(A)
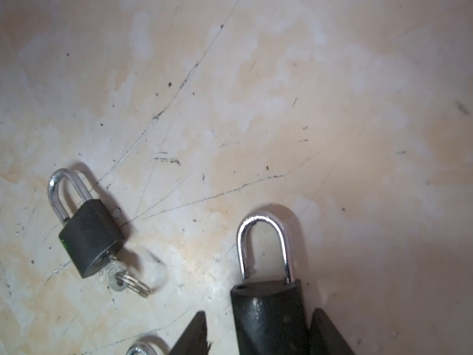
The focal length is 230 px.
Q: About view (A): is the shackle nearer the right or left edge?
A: Left
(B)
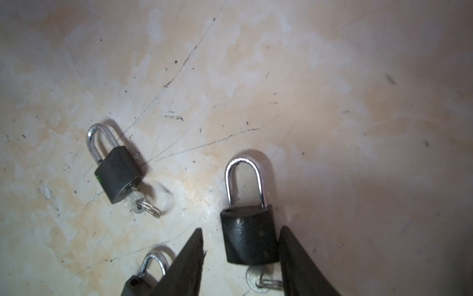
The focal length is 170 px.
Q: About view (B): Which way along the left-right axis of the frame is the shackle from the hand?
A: Left
